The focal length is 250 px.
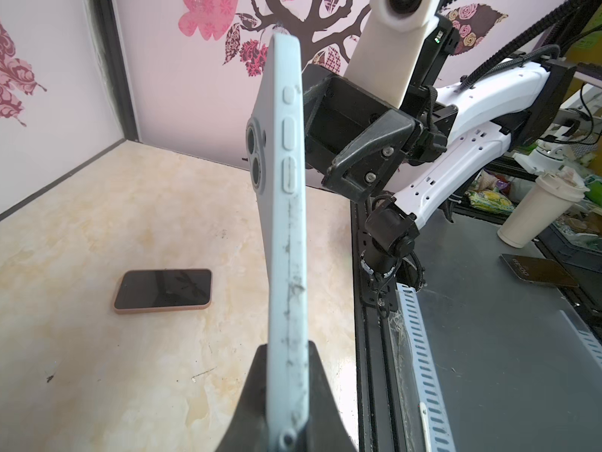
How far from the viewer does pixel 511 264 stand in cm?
66.5

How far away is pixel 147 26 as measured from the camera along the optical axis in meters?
0.613

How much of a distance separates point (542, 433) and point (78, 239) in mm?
824

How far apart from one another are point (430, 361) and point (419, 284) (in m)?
0.151

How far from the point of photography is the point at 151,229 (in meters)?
0.512

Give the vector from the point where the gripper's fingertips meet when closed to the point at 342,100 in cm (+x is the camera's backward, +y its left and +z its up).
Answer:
(-9.5, -3.9, 13.6)

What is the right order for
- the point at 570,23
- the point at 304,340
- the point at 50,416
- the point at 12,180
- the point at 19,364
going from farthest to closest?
the point at 570,23, the point at 12,180, the point at 19,364, the point at 50,416, the point at 304,340

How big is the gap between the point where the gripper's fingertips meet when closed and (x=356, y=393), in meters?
0.358

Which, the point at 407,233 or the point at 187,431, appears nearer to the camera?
the point at 187,431

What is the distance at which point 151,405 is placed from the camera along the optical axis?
0.320m

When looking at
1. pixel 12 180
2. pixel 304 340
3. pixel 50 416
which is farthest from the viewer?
pixel 12 180

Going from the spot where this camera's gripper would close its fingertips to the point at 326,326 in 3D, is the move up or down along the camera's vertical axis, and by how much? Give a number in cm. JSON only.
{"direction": "down", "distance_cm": 11.6}

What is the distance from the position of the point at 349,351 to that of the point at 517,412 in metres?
0.260

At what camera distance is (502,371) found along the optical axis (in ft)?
1.530

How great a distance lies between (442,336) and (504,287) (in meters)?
0.248

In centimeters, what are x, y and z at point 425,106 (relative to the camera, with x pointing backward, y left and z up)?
(-26.6, -12.7, 11.5)

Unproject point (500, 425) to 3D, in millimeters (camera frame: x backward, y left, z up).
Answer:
(-403, -288, -271)

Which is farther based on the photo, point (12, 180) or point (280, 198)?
point (12, 180)

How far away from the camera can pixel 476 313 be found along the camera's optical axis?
0.544 m

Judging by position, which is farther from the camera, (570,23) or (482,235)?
(482,235)

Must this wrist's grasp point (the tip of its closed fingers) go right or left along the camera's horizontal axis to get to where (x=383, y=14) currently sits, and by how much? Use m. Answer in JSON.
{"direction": "right", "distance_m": 0.059}

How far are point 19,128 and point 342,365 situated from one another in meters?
0.784

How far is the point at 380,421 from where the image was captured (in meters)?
0.371

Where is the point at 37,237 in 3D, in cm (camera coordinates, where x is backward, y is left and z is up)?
(-44.0, 49.7, -2.1)

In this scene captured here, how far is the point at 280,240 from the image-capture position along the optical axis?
70 mm

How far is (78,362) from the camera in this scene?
1.082ft

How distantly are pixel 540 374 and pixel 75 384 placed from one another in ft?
2.375
